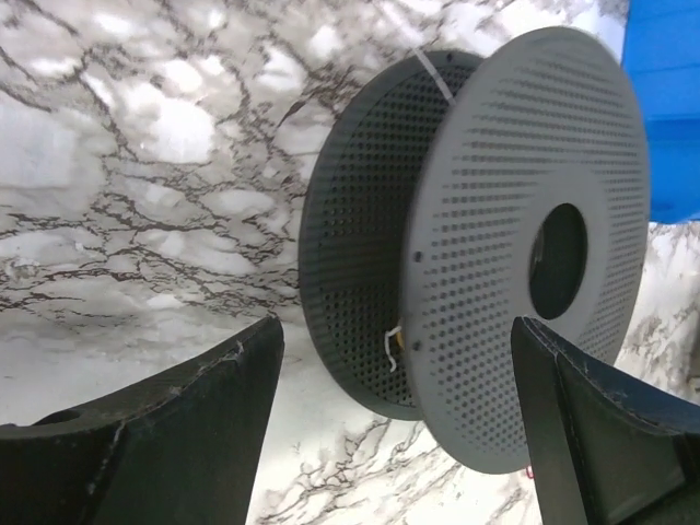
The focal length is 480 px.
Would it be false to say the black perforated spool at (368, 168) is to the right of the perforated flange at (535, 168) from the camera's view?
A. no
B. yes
B
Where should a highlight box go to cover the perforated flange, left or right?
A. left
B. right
B
